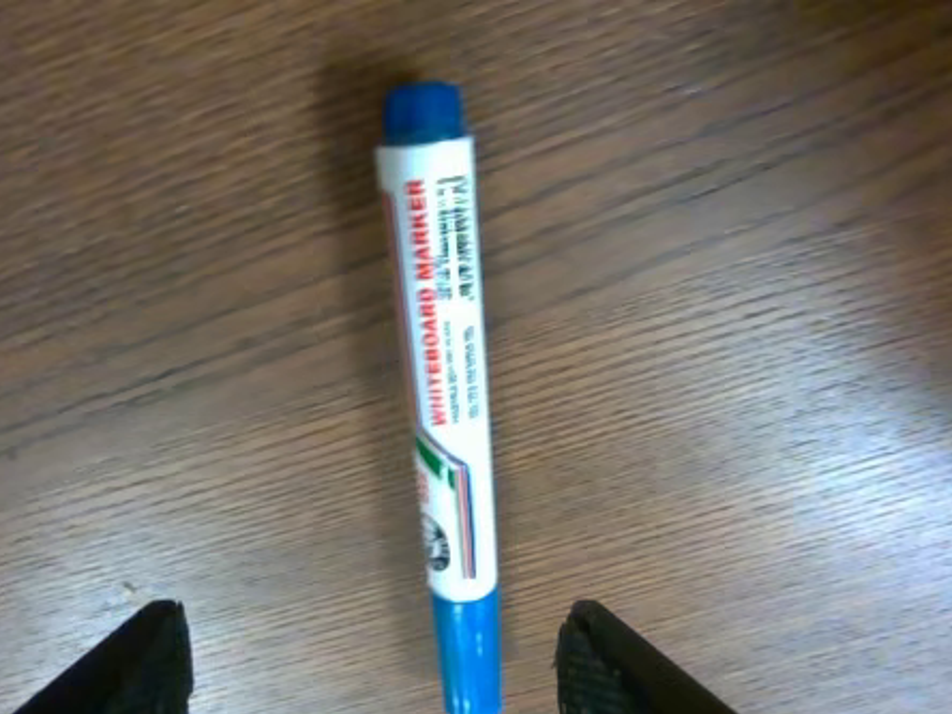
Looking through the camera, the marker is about 13 centimetres away.
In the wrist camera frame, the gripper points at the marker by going up.
